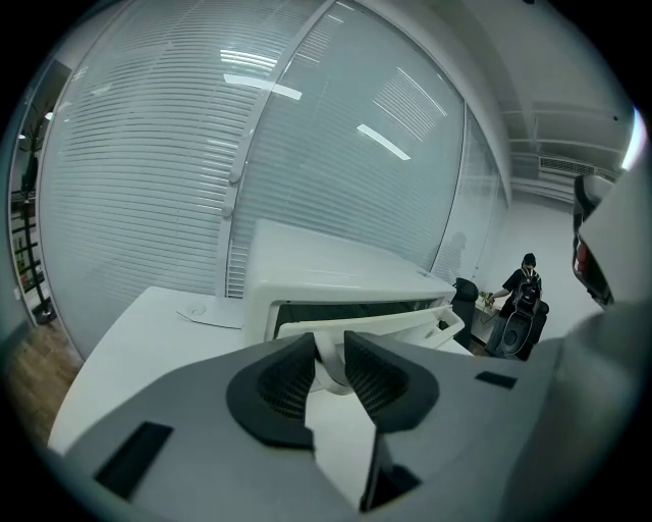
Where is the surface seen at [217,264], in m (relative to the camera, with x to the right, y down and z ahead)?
(-0.330, 0.014, 0.414)

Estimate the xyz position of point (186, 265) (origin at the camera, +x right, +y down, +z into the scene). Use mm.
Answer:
(-431, 18, 383)

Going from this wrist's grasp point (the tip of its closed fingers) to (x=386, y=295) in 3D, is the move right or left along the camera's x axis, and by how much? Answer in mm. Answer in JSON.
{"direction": "right", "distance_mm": 59}

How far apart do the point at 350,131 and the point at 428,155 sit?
439 millimetres

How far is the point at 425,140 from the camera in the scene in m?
0.543

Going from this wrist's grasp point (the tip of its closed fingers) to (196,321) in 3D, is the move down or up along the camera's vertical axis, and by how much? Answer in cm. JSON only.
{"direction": "down", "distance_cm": 10.4}

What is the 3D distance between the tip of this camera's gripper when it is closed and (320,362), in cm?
2.7

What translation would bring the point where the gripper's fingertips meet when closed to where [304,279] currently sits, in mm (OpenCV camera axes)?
(-24, -38, 7)

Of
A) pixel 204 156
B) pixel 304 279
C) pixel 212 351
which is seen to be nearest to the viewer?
pixel 304 279

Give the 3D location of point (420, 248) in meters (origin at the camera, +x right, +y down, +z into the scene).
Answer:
(0.503, -0.062, 0.739)

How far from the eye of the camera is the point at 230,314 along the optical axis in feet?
1.248

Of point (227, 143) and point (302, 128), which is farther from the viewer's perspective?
point (302, 128)

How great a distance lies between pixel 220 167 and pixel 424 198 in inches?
32.76

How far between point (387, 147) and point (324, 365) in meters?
0.696

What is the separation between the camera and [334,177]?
0.473m

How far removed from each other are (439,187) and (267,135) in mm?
835

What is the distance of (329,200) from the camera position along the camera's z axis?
493 millimetres

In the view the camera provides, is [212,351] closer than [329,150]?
Yes

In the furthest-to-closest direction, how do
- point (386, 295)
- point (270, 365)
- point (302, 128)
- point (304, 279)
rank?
point (302, 128) > point (386, 295) > point (304, 279) > point (270, 365)

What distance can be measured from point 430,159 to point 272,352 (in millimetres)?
923

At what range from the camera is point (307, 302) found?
0.125m

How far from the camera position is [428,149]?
1.856ft

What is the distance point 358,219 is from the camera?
0.553 meters

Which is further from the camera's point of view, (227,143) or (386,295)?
(227,143)

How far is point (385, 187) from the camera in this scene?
1.805 ft

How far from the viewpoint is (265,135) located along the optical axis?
0.357m

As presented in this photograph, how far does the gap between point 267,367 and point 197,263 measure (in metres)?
0.500
